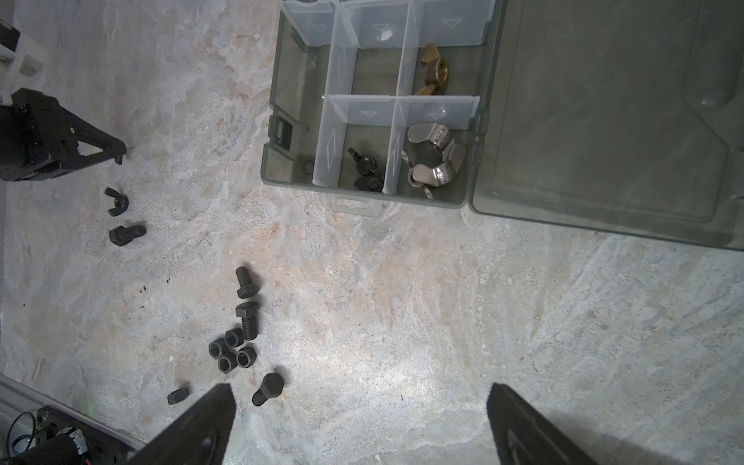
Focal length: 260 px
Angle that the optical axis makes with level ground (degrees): 76
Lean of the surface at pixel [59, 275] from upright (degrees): 90
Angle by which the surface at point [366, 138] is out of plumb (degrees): 90
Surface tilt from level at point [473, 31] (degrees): 89
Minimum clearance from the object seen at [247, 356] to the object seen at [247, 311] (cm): 1.2
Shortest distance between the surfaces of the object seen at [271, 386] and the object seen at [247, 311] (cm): 4.3
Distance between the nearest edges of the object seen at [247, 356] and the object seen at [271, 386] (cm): 2.5
